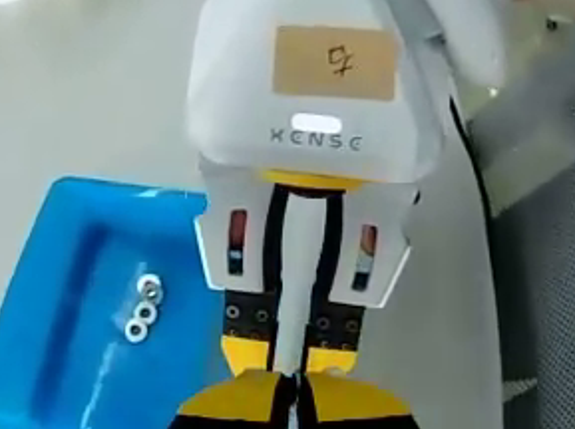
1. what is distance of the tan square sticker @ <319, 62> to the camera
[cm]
That's 8.3 cm.
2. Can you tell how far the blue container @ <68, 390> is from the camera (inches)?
About 8.3 in from the camera.
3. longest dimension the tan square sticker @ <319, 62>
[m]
Estimated 0.025 m.
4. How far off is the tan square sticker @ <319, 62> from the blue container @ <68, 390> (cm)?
Roughly 24.5 cm in a straight line.
